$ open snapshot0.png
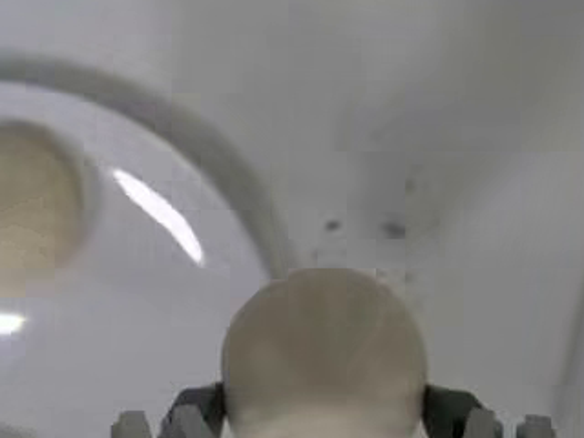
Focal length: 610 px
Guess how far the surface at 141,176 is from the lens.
13.5 inches.
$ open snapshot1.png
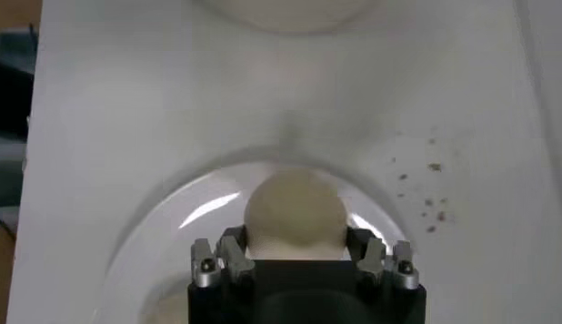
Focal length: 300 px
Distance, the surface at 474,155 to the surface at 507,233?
3.8 inches.
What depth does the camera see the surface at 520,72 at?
15.1 inches.
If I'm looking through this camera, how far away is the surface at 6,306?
37.1 inches.
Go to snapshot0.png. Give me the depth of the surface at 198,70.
14.6 inches.
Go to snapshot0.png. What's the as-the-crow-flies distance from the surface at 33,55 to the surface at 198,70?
3.7 inches.
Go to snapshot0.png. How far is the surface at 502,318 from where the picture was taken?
16.2 inches.
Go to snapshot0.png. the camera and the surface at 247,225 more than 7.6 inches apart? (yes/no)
Yes.
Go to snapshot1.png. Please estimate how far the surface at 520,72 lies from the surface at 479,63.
2.2 inches.
